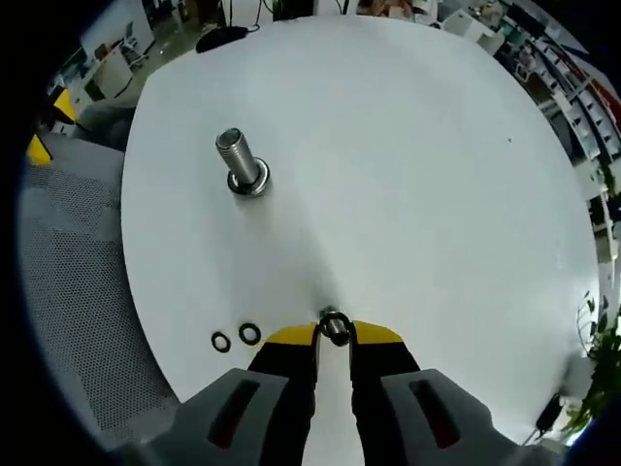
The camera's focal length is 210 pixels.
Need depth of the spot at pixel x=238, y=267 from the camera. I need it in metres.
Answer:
About 0.156 m.
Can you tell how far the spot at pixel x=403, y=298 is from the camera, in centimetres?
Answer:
Roughly 15.9 cm from the viewpoint.
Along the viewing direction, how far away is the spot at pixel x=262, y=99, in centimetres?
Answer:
Roughly 19.7 cm from the viewpoint.
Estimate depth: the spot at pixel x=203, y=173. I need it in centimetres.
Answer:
Estimated at 17.2 cm.
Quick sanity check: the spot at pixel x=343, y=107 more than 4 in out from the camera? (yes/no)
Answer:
yes
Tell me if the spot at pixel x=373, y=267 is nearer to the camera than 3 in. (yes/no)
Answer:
no
